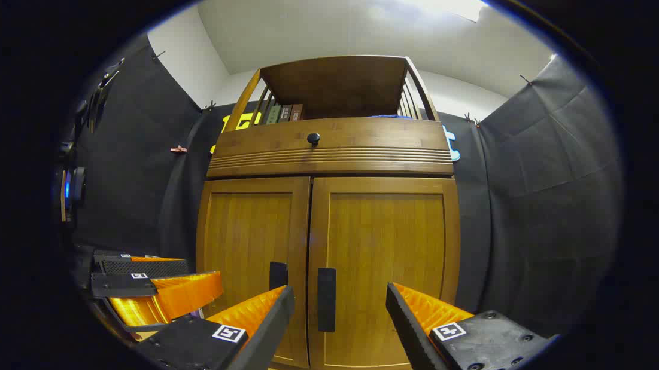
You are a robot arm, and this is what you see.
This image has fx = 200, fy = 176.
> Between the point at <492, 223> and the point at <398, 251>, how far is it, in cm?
94.4 centimeters
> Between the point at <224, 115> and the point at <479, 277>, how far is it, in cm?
185.0 centimeters
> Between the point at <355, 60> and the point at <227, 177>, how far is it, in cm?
61.3 centimeters
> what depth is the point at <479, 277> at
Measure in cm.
69.5 centimeters
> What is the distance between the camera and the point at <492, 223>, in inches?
30.2 inches
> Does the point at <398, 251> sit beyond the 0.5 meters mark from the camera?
no
